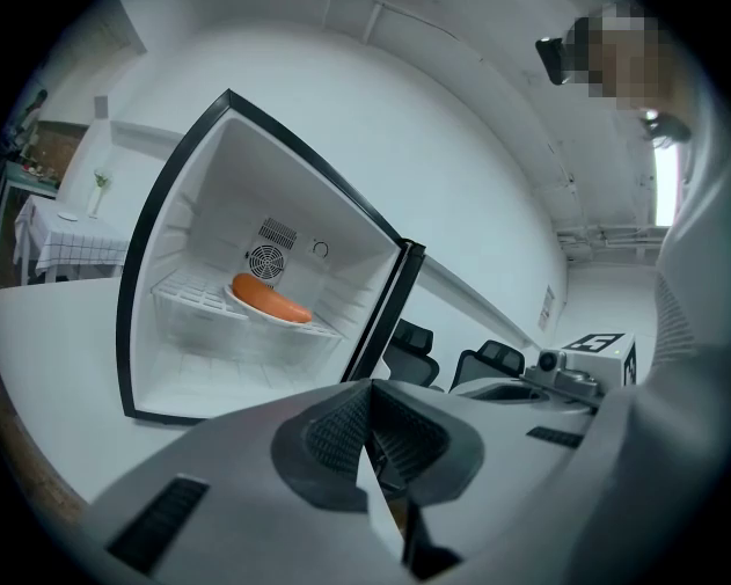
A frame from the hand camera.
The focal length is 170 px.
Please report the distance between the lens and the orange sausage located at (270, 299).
27.9 centimeters
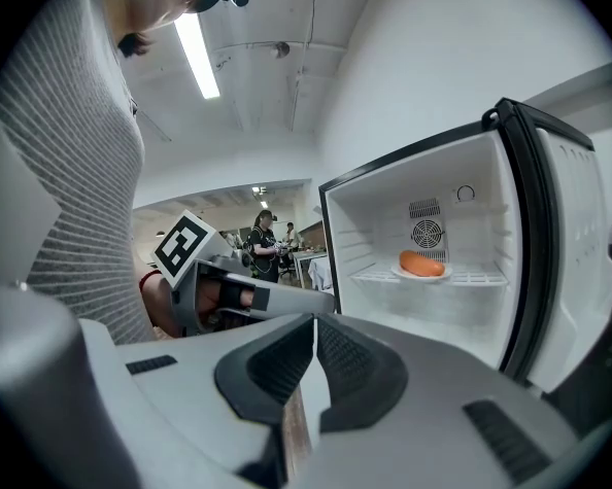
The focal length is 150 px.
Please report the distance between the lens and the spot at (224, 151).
242.2 centimeters
